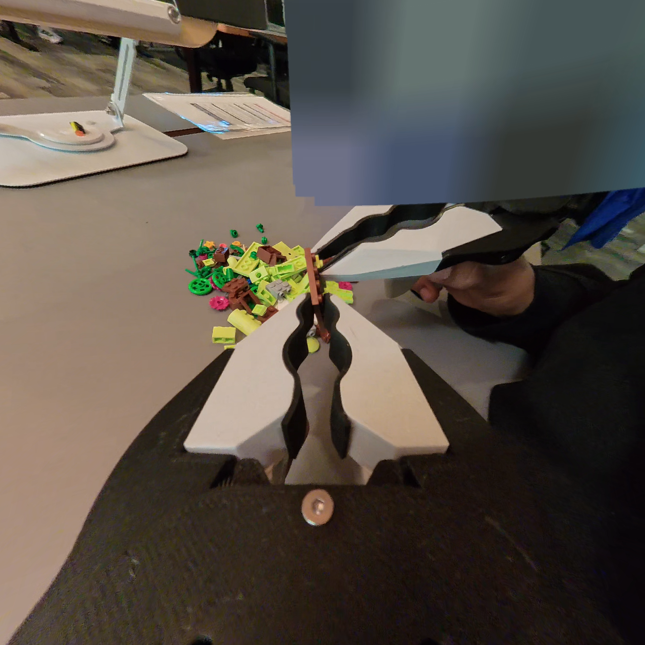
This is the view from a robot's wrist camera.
Q1. Looking at this photo, what's the depth of the brown plate at column 311, row 275? No need to be exact. Answer in a sentence.
A1. It's about 135 millimetres away.

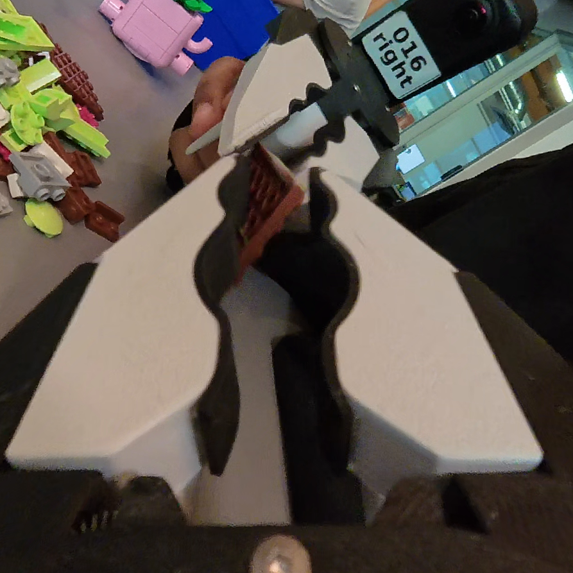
Q2. Looking at this photo, what's the depth of the brown plate at column 265, row 206? No need to be exact. Answer in a sentence.
A2. It's about 141 millimetres away.

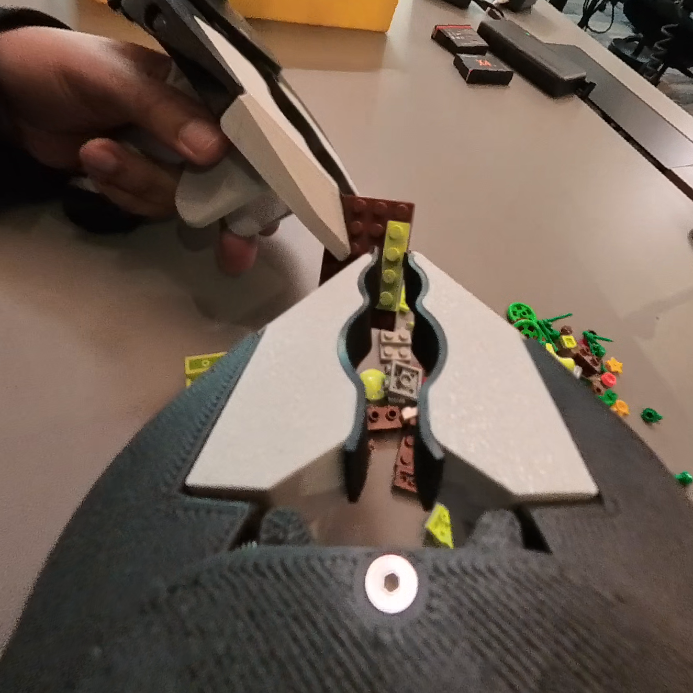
Q3. Looking at this photo, what's the depth of the point at column 267, row 427? No need to be exact. Answer in a sentence.
A3. It's about 78 millimetres away.

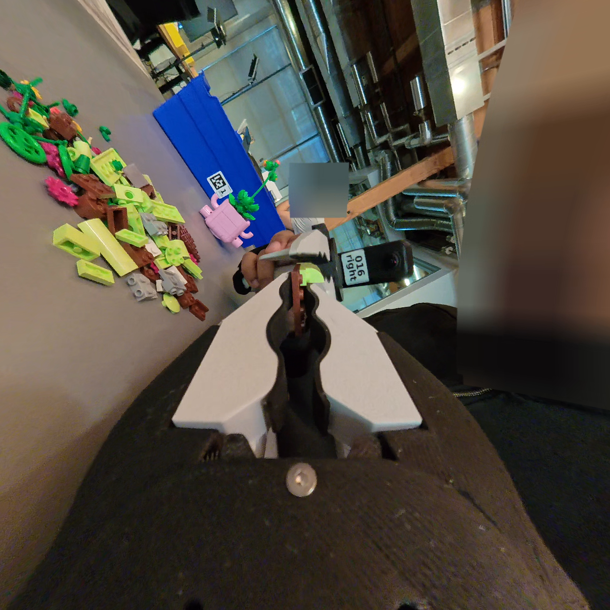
Q4. Looking at this photo, what's the depth of the blue bin at column 204, row 148? No need to be exact. Answer in a sentence.
A4. It's about 440 millimetres away.

